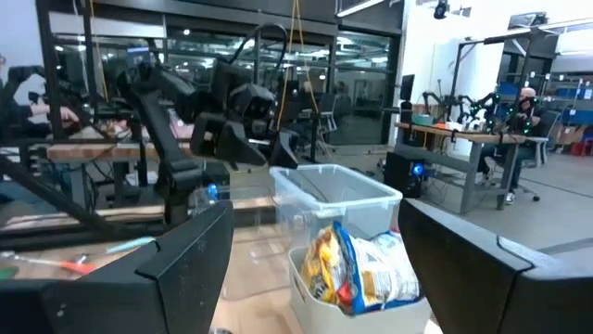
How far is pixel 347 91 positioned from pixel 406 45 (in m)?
1.27

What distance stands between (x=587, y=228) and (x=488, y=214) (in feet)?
2.79

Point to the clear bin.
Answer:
[338,189]

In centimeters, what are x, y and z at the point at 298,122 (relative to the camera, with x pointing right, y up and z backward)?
(6.4, 67.0, -489.4)

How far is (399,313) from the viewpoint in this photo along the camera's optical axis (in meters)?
0.39

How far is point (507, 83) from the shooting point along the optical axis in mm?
4649

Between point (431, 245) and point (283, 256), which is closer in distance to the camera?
point (431, 245)

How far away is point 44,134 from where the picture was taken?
1604 mm

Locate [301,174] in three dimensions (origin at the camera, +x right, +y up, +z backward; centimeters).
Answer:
(1.6, -2.5, -71.6)

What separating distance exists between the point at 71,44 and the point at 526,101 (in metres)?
5.57

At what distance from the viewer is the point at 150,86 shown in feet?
2.17

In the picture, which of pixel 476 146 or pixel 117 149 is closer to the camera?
pixel 117 149

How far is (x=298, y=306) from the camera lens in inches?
16.71

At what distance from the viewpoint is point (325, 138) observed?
18.770 ft

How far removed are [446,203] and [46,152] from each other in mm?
3478

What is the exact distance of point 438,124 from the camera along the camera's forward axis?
3518 mm

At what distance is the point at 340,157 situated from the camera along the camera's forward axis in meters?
5.04

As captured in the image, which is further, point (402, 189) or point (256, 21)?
point (256, 21)
